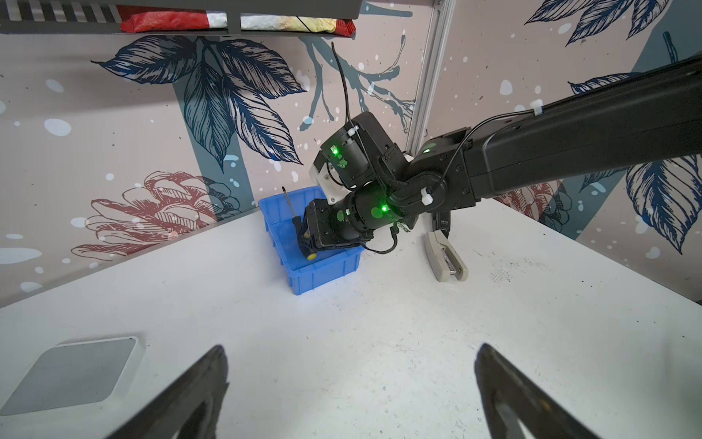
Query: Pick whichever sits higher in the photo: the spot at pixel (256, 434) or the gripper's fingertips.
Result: The gripper's fingertips
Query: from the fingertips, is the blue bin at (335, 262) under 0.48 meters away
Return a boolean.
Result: True
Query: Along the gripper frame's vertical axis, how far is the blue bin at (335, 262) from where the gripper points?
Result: Down 0.152 meters
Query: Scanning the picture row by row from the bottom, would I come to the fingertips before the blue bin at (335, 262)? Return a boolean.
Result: True
